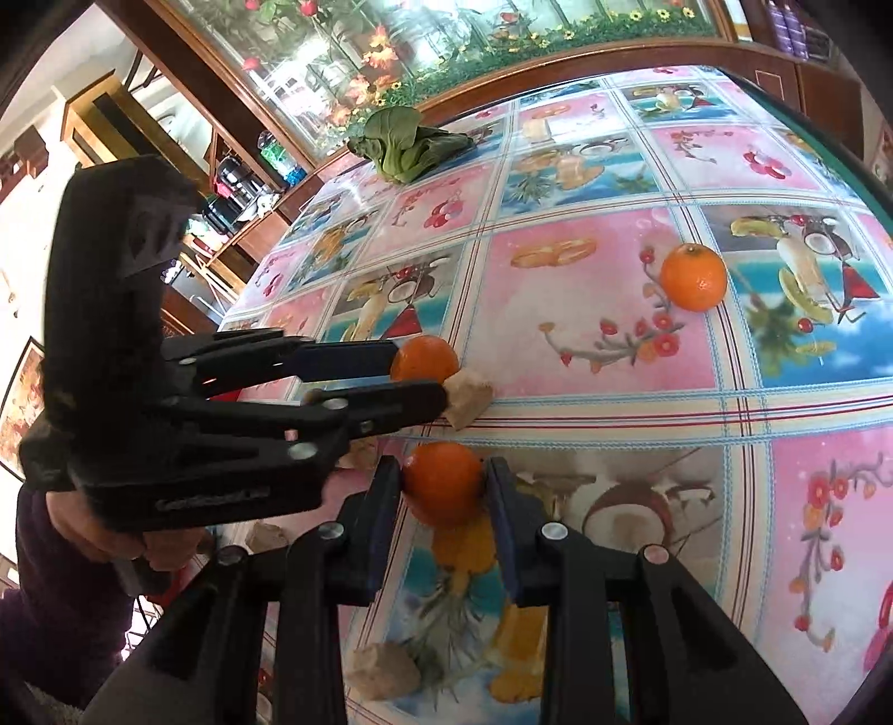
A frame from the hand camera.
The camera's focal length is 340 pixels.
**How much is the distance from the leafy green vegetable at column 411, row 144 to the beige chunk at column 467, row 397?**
approx. 35 cm

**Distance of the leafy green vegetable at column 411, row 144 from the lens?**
approx. 34 cm

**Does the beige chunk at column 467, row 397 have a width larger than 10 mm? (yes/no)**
yes

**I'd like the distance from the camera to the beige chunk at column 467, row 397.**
approx. 15 cm

